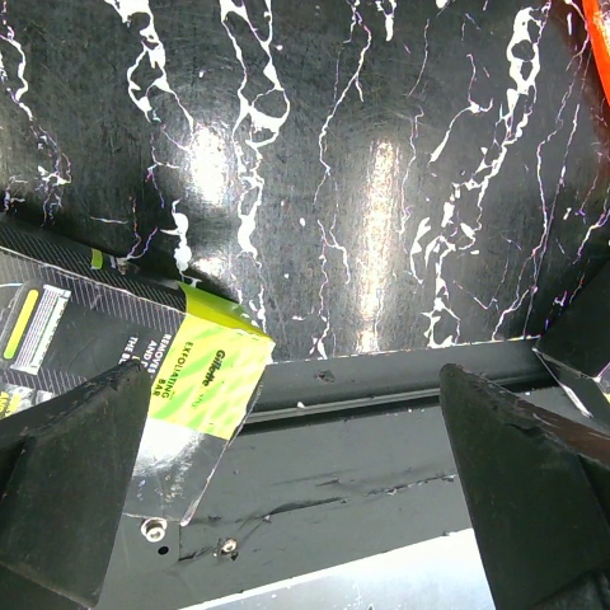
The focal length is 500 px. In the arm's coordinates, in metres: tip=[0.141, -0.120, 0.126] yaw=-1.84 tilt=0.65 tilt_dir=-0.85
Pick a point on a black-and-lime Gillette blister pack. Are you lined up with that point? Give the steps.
Black-and-lime Gillette blister pack: at (13, 311)
Going straight down, the gripper lands at: (210, 275)
Offset right in the image ≈ -0.082 m
Offset up in the image ≈ 0.007 m (as if seen from straight overhead; perspective puts the point's pixel below the landing spot)
Image right, in the arm's axes = (cos(yaw), sin(yaw)) = (cos(-1.84), sin(-1.84)) = (-0.266, -0.964)
Image up, in the arm's axes = (-sin(yaw), cos(yaw)) = (0.964, -0.266)
Move = offset right · image right + offset up · image up = -0.082 · (-0.266, -0.964) + 0.007 · (0.964, -0.266) = (0.029, 0.077) m
Goal = tip + move = (0.141, -0.120) + (0.029, 0.077) = (0.170, -0.043) m
Distance to move = √(0.029² + 0.077²) = 0.082 m
Lined up (within 0.02 m)? 0.082 ≥ 0.02, so no
